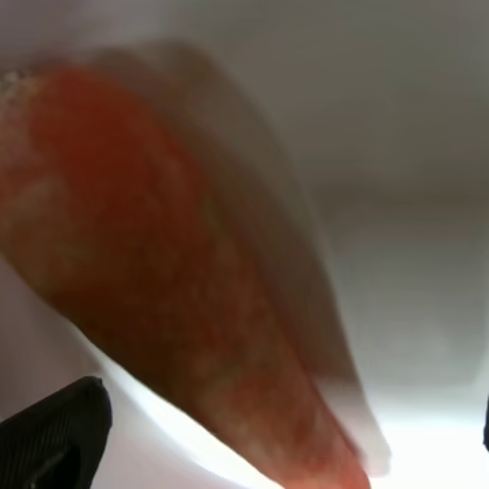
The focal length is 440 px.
Give the lateral move that would center the gripper on the white bowl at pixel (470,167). I need it in centimeters.
Right by 3.2 centimeters

According to the camera on the gripper, do we move up or down to point at the white bowl?
Up

In the direction the gripper is pointing, how far off is the white bowl? I need it in centimeters.
Roughly 0.8 centimeters

